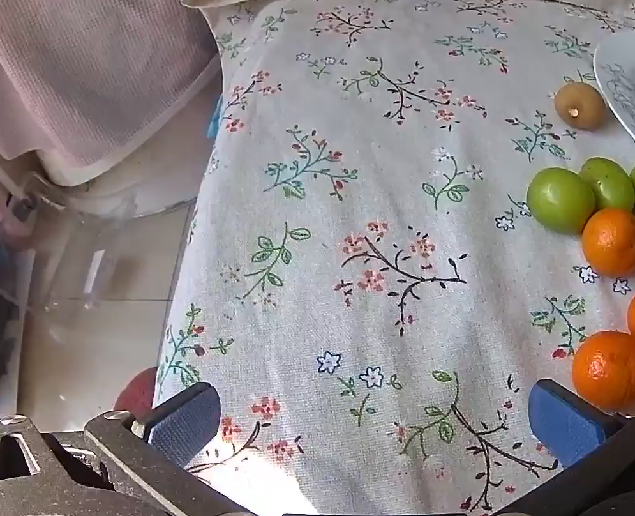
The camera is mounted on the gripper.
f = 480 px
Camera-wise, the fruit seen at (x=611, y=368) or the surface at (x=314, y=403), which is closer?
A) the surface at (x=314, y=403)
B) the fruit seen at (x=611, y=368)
B) the fruit seen at (x=611, y=368)
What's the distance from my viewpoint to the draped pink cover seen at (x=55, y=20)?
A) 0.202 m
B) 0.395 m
B) 0.395 m
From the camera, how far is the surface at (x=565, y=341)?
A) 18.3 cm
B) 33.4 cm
A) 18.3 cm
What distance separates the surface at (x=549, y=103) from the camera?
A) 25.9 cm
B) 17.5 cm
A) 25.9 cm
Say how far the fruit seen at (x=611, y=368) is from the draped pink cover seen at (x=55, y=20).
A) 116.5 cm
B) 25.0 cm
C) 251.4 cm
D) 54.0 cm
D) 54.0 cm
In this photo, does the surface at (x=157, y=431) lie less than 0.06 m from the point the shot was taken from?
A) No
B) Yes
A) No
